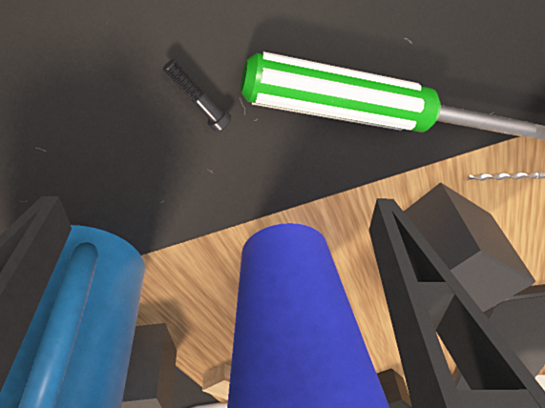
Which way is the drill bit seen at <534, 174>, left or right of the gripper jaws? Answer: right
Determine whether the mug seen at <95, 336> is within 4.9 centimetres of the end-effector fingertips. Yes or no? Answer: no
Is the closest approach of the TCP's axis to the block seen at <471, 246> within 5 centimetres? Yes or no? Answer: no
Check which is nearer my gripper tips — the bolt seen at <198, 96> or the phone. Answer: the bolt
In image terms, is the cup seen at <297, 331> left of the end effector? Yes or no? Answer: no
How deep is the cup seen at <297, 331> relative to the fingertips, in the gripper's pointing direction? Answer: 0.8 centimetres
how far forward must the claw go to be level with the drill bit seen at <534, 174> Answer: 7.6 centimetres
Would the gripper have to move left or right to meet the screwdriver seen at <362, 97>? Answer: right
